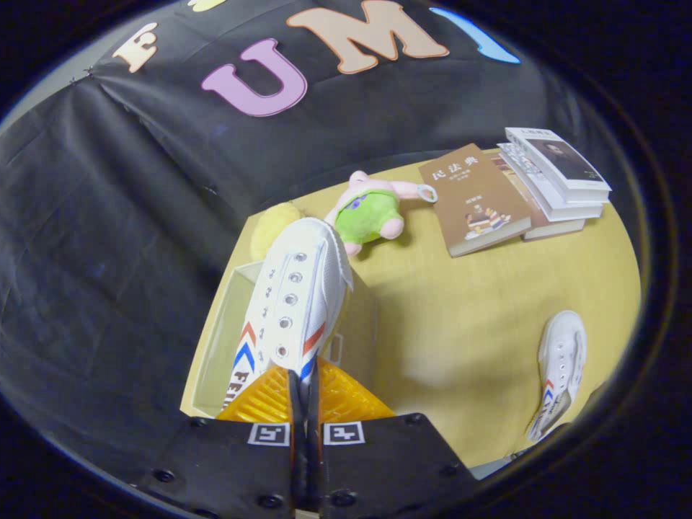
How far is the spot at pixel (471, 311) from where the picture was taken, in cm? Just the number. 33.0
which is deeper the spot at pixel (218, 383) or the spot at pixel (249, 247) spot at pixel (249, 247)
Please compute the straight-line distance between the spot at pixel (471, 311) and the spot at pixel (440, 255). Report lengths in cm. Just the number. 13.0
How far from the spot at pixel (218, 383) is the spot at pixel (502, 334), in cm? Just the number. 43.7
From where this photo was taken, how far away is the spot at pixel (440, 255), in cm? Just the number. 40.9
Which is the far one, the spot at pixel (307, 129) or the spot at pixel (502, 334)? spot at pixel (307, 129)
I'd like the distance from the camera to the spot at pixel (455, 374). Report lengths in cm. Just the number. 28.3
